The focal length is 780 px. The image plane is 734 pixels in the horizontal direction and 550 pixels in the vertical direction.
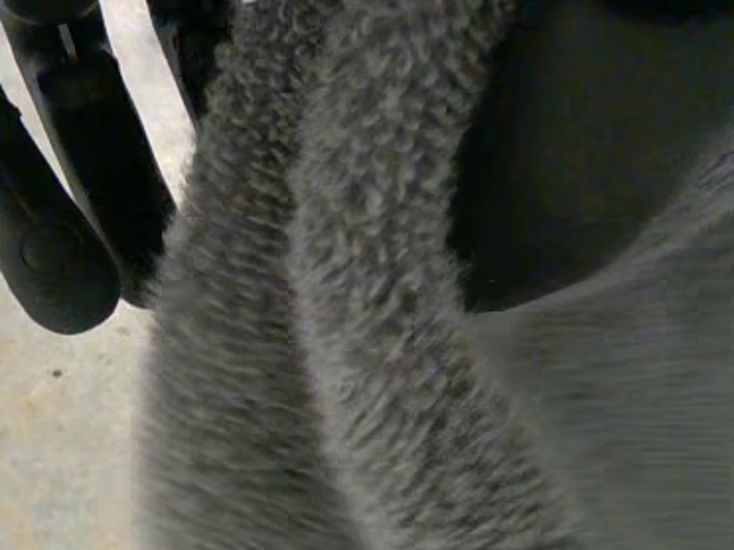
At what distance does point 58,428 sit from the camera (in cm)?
61.5

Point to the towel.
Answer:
(348, 430)

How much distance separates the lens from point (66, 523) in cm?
58.0

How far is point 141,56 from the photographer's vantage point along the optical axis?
30.30 inches

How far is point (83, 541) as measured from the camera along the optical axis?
574mm

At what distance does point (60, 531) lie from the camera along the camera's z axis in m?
0.577
